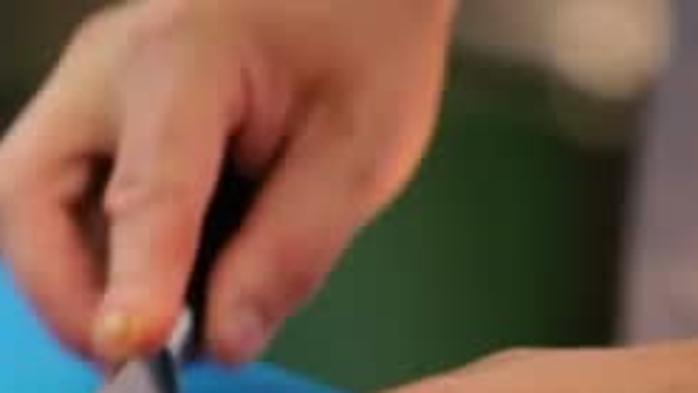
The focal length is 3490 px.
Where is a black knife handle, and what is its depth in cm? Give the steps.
Position in the image: (213, 247)
Edge pixels: (182, 360), (235, 165)
Apparent span = √((235 - 182)² + (360 - 165)²) = 202 px
Actual span ≈ 5.5 cm
Distance from the camera = focal length × actual span / apparent span = 3490 × 5.5 / 202 = 95.0 cm
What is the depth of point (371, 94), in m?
0.932
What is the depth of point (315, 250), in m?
0.917
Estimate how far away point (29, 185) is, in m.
0.936
